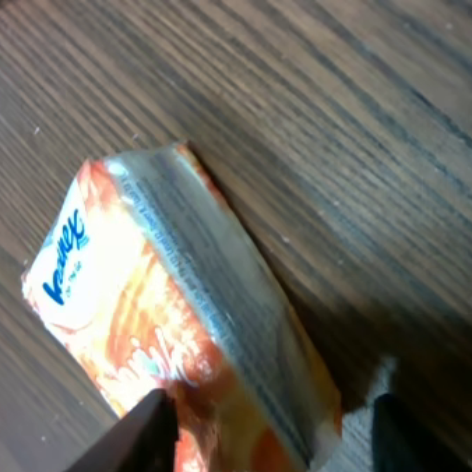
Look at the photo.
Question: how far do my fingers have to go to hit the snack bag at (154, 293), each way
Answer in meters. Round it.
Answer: 0.02 meters to the left, 0.03 meters up and 0.00 meters forward to get there.

